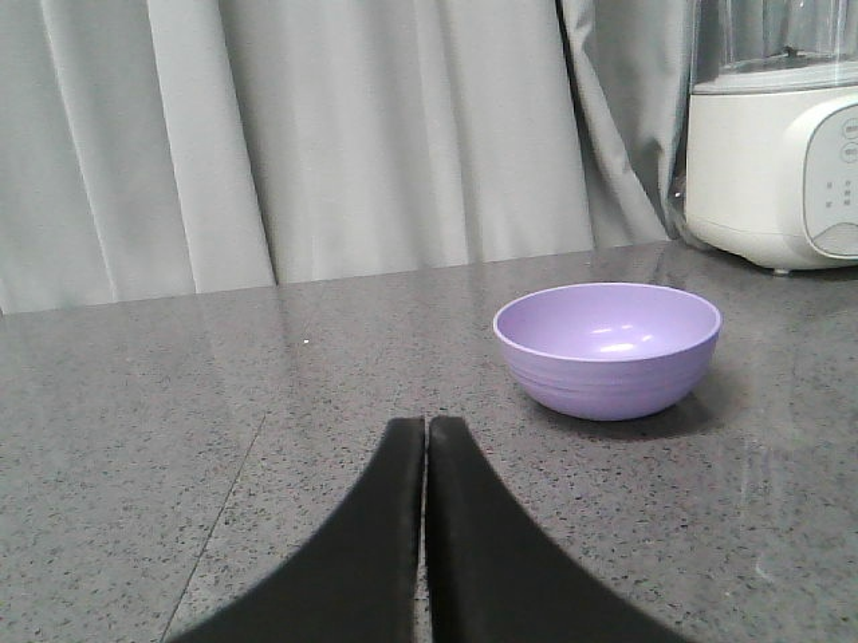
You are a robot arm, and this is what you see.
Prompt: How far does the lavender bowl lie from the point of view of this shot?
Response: 476 mm

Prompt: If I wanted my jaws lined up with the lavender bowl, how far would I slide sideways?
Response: 156 mm to the right

